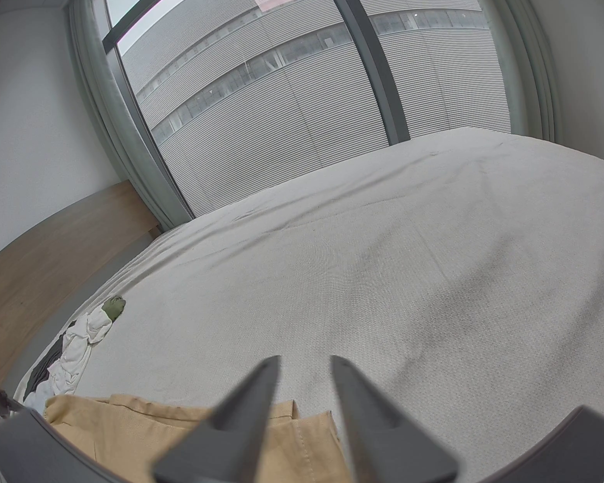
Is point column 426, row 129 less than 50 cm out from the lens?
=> No.
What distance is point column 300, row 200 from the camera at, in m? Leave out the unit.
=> 0.523
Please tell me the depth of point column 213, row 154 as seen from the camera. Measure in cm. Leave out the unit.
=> 110.9
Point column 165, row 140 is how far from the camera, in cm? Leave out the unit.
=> 108.4
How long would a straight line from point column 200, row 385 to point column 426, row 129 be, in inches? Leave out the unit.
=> 47.8
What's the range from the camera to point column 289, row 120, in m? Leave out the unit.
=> 0.990
